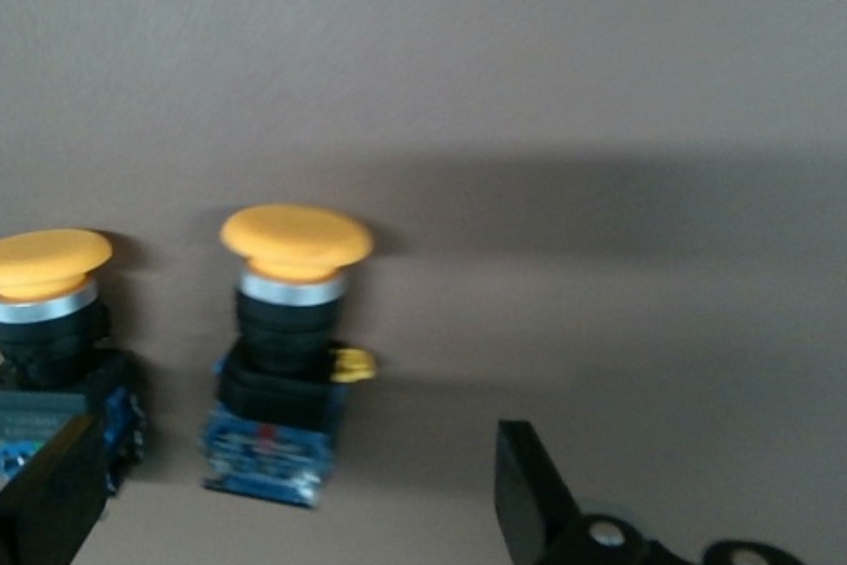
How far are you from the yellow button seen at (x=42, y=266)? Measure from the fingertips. 84 mm
